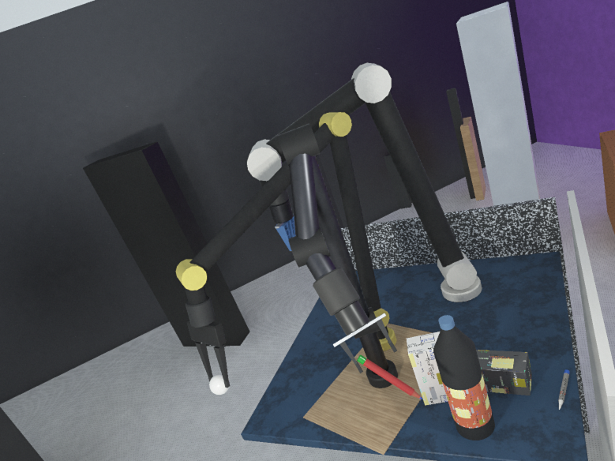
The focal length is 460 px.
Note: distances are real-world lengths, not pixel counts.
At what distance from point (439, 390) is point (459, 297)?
41.8cm

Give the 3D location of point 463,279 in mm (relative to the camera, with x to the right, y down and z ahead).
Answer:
(498, 155, 1473)

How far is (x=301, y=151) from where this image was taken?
3.046 feet

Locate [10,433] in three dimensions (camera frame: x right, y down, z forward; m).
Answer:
(-1.403, 0.960, 2.175)

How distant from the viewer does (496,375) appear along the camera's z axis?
111.5cm

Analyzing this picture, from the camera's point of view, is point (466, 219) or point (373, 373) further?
point (466, 219)

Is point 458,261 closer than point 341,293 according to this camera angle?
No

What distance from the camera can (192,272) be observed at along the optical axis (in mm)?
1105

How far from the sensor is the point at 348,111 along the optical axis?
1.285m

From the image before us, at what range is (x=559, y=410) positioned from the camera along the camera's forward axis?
3.420 feet

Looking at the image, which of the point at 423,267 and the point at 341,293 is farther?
the point at 423,267

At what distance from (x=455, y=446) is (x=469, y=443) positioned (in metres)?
0.031

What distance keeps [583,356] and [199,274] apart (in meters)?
2.022

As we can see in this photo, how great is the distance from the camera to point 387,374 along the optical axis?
0.901 meters

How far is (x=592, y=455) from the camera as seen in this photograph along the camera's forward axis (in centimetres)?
181.1

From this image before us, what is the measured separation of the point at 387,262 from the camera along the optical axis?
6.046 ft

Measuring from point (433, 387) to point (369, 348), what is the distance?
0.190 metres
